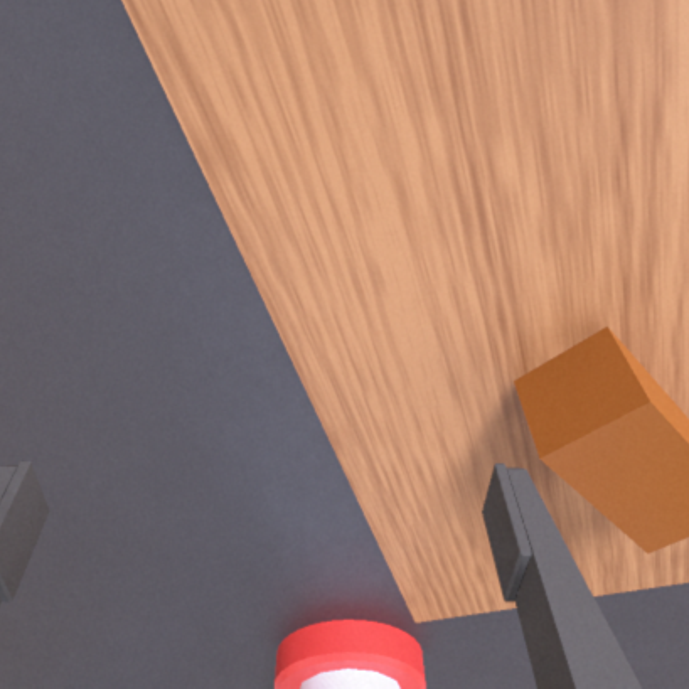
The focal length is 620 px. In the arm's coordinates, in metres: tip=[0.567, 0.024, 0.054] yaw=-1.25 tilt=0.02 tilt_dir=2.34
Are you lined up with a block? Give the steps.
Block: at (625, 443)
Going straight down, the gripper lands at: (290, 251)
Gap right in the picture ≈ 0.115 m
Gap up in the picture ≈ -0.051 m
Picture right, in the arm's axes = (cos(yaw), sin(yaw)) = (cos(-1.25), sin(-1.25)) = (0.315, -0.949)
Picture up, in the arm's axes = (-sin(yaw), cos(yaw)) = (0.949, 0.315)
Move = gap right * picture right + gap up * picture up = 0.115 * (0.315, -0.949) + (-0.051) * (0.949, 0.315) = (-0.012, -0.125) m
Target = tip + move = (0.567, 0.024) + (-0.012, -0.125) = (0.555, -0.101) m
Length of the move = sqrt((-0.012)^2 + (-0.125)^2) = 0.126 m
Lined up (within 0.02 m)? 0.126 >= 0.02, so no
